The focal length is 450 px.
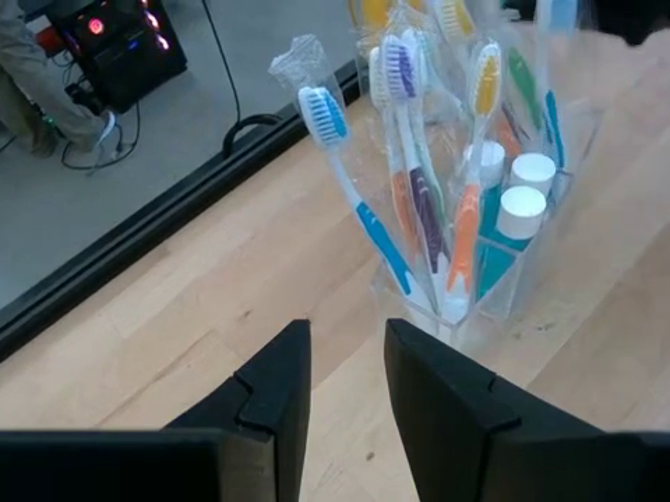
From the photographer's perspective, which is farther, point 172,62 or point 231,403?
point 172,62

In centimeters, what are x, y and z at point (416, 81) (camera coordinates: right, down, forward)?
(3.6, -7.6, 20.7)

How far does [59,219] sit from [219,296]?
1.751 meters

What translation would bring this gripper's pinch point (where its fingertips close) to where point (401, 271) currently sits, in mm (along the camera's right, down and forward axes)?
(34, -9, 142)

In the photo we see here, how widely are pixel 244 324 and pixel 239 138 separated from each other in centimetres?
133.7

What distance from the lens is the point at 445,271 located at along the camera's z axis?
24.9 centimetres

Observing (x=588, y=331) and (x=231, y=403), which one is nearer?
(x=231, y=403)

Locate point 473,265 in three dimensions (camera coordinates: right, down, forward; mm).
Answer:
(74, 8, 249)

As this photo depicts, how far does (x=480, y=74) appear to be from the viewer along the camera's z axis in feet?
0.725

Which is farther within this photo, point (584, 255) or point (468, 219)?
point (584, 255)

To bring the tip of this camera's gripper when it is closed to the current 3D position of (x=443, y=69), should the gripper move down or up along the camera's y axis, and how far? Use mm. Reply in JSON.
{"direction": "up", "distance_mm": 111}

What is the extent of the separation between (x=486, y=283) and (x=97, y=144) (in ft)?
7.210

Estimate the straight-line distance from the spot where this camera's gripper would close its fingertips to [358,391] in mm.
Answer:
197

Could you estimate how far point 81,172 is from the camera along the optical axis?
1.927 meters

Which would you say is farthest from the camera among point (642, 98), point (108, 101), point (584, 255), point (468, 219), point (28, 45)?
point (108, 101)

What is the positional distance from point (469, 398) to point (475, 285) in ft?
0.655

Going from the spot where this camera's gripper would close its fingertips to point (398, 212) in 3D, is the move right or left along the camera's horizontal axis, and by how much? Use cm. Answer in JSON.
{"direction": "right", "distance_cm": 3.1}

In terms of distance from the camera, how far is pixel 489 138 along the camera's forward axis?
0.241m

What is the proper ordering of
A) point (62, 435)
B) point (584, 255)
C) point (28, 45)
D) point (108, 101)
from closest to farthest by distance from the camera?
point (62, 435) → point (584, 255) → point (28, 45) → point (108, 101)

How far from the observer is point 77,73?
218.0cm

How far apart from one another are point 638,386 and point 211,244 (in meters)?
0.321

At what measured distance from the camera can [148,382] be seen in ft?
1.054

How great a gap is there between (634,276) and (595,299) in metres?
0.032

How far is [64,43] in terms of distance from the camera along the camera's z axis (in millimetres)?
1950

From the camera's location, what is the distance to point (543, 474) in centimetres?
4.8

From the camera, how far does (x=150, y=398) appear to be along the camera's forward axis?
0.313m

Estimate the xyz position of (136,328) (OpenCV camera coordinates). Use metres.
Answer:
(-0.161, 0.063, 0.352)
